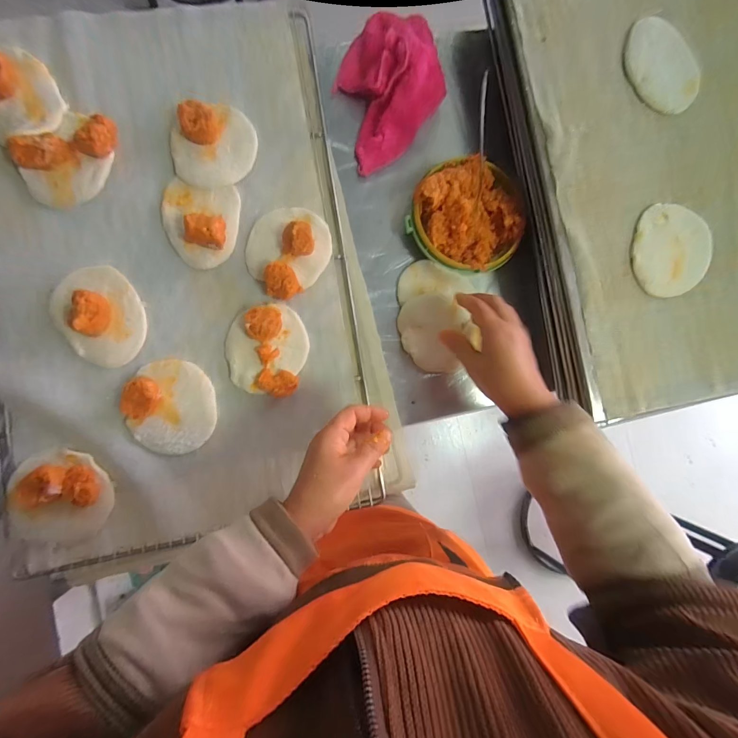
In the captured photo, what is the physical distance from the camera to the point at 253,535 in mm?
264

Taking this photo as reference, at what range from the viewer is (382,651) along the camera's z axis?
17.2 centimetres

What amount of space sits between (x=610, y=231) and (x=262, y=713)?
0.508m

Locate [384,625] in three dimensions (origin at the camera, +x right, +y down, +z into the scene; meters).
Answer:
(0.008, 0.133, 0.187)

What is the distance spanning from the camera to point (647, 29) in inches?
15.92

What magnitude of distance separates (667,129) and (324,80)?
16.02 inches

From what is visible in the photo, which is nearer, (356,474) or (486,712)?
(486,712)

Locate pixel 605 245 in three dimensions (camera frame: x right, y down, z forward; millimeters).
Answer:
(264, -138, 401)

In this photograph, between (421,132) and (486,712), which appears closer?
(486,712)

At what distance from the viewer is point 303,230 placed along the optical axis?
394mm

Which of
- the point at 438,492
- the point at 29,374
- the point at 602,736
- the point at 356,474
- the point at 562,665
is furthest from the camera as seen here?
the point at 438,492

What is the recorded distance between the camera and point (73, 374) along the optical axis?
0.391 metres

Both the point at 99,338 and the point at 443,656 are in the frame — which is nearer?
the point at 443,656

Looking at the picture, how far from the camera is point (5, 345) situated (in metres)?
0.387

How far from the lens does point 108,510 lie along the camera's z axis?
384 millimetres

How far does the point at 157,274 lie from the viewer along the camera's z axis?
409 millimetres

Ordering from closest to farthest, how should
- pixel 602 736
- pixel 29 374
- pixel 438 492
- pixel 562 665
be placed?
1. pixel 602 736
2. pixel 562 665
3. pixel 29 374
4. pixel 438 492

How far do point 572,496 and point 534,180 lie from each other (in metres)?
0.350

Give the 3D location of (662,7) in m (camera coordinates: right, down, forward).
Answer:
(0.335, -0.412, 0.410)

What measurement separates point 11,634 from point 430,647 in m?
0.476

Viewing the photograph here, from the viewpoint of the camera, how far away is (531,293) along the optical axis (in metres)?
0.489

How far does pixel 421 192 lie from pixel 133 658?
1.533 feet

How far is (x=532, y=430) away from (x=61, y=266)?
1.673 ft
